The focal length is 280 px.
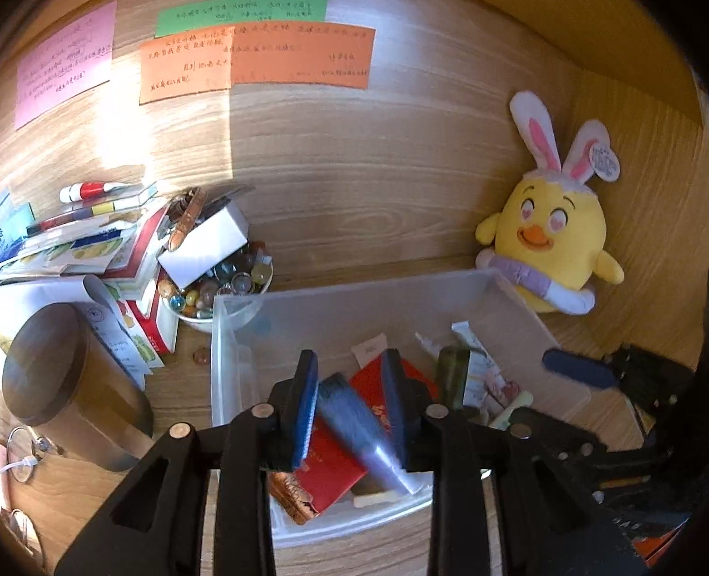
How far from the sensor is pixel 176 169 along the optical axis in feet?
0.673

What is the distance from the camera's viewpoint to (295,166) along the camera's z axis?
0.811 ft

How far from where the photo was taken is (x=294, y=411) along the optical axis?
8.2 centimetres

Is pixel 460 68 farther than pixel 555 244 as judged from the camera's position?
No

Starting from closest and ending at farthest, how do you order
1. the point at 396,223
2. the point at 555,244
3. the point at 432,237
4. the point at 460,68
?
the point at 460,68 → the point at 555,244 → the point at 396,223 → the point at 432,237

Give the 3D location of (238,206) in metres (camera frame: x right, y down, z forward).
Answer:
(-0.116, -0.082, 0.254)

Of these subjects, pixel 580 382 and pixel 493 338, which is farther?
pixel 493 338

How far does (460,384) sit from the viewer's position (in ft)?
0.611

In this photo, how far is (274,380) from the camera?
0.736 feet

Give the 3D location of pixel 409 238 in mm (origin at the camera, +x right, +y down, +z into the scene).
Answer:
(70, -64, 351)

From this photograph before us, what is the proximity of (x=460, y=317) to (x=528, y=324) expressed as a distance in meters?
0.083

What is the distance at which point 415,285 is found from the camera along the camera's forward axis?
0.751 feet

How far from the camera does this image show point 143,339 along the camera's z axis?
18.3cm

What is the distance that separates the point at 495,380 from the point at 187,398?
0.903 feet

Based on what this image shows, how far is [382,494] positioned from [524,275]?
9.91 inches

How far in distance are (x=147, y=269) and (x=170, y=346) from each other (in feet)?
0.258

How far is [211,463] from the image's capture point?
63 millimetres

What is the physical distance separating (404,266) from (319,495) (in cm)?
29.9

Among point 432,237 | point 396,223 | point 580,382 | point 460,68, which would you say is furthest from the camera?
point 432,237

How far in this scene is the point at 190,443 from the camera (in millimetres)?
60

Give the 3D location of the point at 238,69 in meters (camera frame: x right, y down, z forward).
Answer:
(-0.096, -0.184, 0.165)

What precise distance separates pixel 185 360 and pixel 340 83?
29.4cm
